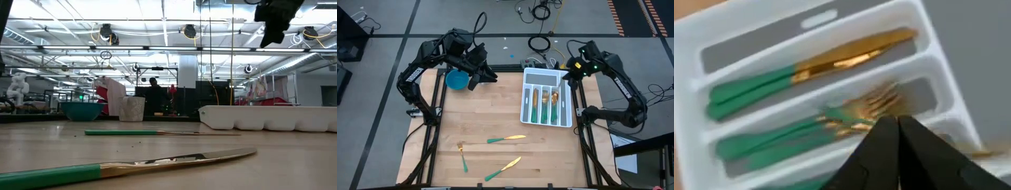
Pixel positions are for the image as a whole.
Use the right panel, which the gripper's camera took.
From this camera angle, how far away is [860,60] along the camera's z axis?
1.214ft

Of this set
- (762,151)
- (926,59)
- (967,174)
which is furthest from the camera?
(762,151)

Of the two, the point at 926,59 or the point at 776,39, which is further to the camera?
the point at 776,39

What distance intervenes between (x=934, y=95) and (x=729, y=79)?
8.55 inches

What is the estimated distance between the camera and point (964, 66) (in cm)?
35.4

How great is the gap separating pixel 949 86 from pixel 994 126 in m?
0.07

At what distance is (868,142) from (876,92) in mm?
268

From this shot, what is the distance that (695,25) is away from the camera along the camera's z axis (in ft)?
1.23

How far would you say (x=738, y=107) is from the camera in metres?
0.38

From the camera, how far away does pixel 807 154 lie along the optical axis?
36.2cm

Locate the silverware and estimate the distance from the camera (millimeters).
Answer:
(828, 129), 361 millimeters

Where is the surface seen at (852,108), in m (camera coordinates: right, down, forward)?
(0.011, 0.013, 0.358)

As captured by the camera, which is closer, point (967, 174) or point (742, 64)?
point (967, 174)

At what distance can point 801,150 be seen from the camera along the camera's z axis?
362 mm

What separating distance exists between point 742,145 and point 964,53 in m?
0.25

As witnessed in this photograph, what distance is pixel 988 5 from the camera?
0.36 m

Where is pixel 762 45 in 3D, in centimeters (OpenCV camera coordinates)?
(-8.9, -5.5, 39.4)

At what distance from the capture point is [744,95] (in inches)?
15.05
